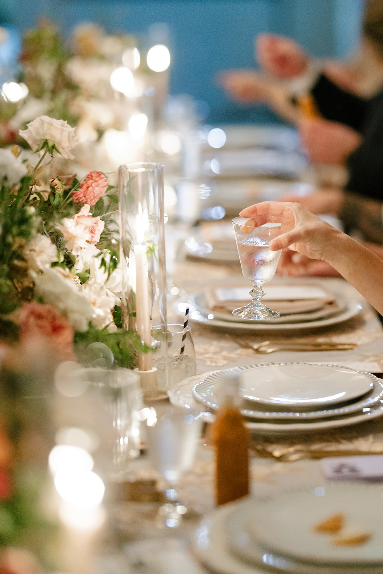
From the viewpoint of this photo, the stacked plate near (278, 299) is one hundred seventy-six centimetres away.
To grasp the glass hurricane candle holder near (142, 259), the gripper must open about five centimetres.
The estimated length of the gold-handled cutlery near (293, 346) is nineteen centimetres.
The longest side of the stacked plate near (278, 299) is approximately twenty-eight centimetres.
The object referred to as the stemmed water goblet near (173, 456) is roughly thirteen centimetres long.
